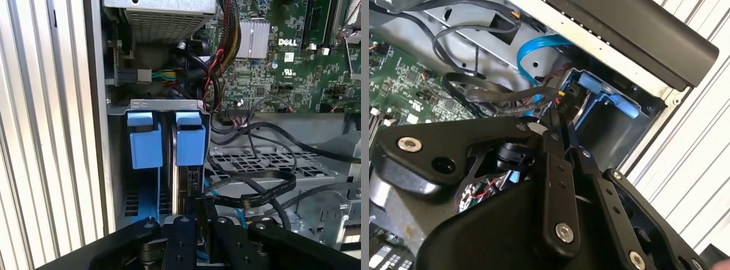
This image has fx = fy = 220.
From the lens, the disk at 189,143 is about 151 mm away.
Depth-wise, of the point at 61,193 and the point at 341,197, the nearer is the point at 341,197.
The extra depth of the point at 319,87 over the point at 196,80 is 86 mm.
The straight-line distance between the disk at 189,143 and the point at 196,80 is 103 mm.
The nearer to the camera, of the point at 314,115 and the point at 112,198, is the point at 112,198.
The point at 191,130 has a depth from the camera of 152 mm.
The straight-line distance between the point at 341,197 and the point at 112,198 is 199 mm.
